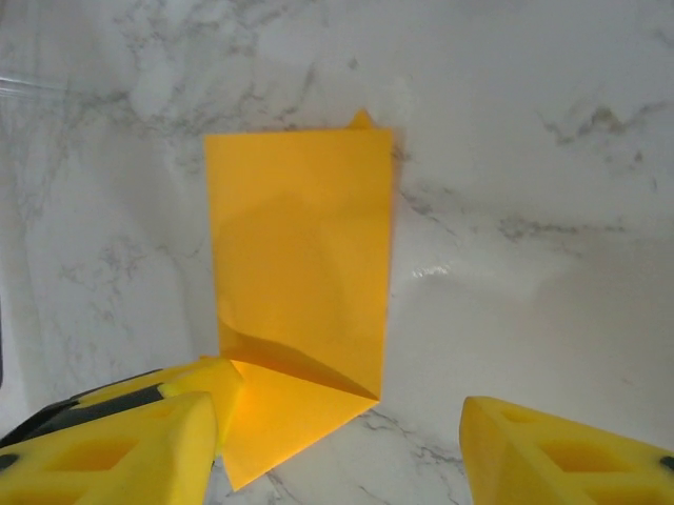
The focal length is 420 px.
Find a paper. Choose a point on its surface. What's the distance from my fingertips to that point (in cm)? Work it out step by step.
Where the fingertips would meet: pixel (339, 415), depth ≈ 9.3 cm
Paper: pixel (300, 199), depth ≈ 16.8 cm
Ahead = object depth - fingertip depth = 16.8 - 9.3 = 7.5 cm
Right of the fingertips ≈ -1.5 cm
Down from the fingertips ≈ -5.9 cm
Distance = √(ahead² + right² + down²) = √(7.5² + (-1.5)² + (-5.9)²) = 9.7 cm
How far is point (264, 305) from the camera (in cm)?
19.0
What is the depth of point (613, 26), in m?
0.096
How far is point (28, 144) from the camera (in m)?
0.476
